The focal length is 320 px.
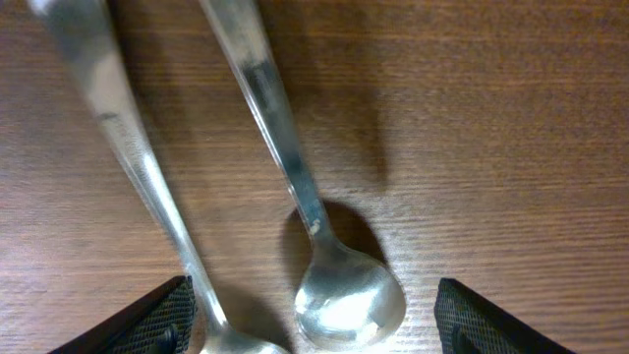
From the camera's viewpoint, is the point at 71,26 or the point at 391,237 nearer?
the point at 71,26

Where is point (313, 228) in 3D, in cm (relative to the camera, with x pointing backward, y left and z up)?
(-12.1, -0.1, -2.0)

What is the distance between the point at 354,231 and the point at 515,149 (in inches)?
2.69

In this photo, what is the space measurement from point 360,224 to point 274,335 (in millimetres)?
61

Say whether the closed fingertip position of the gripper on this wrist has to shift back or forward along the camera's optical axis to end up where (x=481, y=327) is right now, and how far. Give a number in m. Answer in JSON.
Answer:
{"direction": "back", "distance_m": 0.025}

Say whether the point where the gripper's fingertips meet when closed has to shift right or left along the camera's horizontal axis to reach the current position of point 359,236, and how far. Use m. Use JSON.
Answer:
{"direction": "right", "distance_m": 0.019}

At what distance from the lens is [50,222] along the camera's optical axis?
0.365 feet

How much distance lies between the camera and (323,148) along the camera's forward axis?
0.11m

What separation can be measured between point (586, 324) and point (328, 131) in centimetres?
15.7

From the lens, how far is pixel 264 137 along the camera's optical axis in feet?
0.36

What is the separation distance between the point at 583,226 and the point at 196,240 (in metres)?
0.16

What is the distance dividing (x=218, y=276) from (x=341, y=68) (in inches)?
3.53

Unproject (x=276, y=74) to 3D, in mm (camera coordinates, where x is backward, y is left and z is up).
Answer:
(-103, 11, 33)

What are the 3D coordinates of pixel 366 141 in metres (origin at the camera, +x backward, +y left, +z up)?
(-0.113, -0.019, 0.012)

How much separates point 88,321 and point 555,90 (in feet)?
0.65

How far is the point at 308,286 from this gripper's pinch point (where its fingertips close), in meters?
0.03

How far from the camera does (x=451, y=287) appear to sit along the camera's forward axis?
84mm

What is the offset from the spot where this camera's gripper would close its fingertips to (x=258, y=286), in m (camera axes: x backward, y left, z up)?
(-0.032, 0.021, -0.009)

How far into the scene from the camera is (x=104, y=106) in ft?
0.33

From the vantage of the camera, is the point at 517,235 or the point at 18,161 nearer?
the point at 18,161

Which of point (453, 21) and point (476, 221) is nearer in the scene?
point (453, 21)

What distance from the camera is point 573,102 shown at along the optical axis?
116mm

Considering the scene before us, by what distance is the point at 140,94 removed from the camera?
10.1 cm

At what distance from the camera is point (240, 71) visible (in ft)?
0.34

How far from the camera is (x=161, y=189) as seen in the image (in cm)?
11.1
